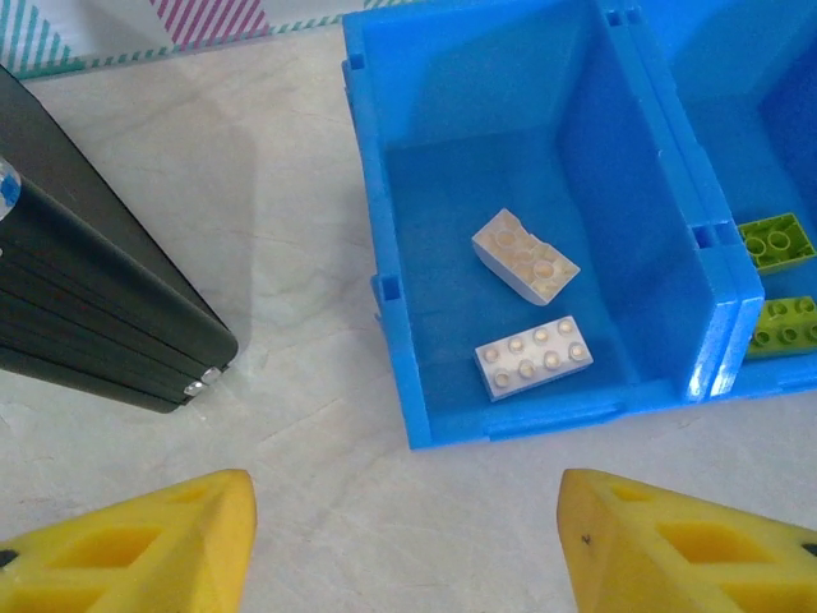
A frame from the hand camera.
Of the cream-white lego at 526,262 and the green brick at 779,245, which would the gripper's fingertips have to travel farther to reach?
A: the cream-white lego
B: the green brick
B
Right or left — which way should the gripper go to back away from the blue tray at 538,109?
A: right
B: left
B
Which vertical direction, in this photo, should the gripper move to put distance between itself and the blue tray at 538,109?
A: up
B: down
B
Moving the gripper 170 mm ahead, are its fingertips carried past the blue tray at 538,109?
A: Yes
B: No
B
